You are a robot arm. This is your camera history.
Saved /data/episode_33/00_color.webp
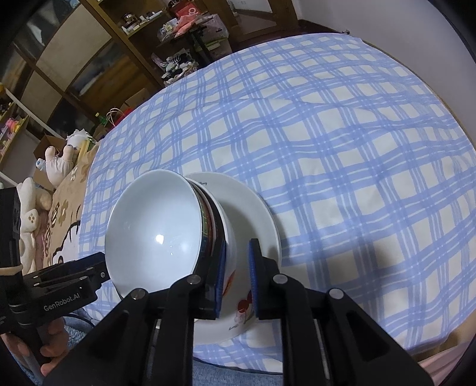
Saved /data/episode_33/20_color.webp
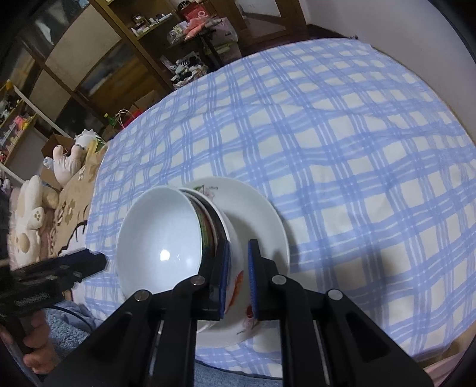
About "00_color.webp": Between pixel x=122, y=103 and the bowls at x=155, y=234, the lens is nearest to the bowls at x=155, y=234.
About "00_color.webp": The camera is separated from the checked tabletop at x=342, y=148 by 17.8 centimeters.
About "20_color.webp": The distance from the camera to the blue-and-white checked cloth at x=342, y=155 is 18.2 centimeters.
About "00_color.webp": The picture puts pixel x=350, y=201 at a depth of 15.7 centimeters.
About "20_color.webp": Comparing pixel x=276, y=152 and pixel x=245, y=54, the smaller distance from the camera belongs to pixel x=276, y=152.
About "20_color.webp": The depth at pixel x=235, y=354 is 14.6 centimeters.
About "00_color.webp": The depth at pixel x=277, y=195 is 19.3 centimeters.
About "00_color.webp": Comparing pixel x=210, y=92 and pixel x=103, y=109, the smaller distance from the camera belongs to pixel x=210, y=92.
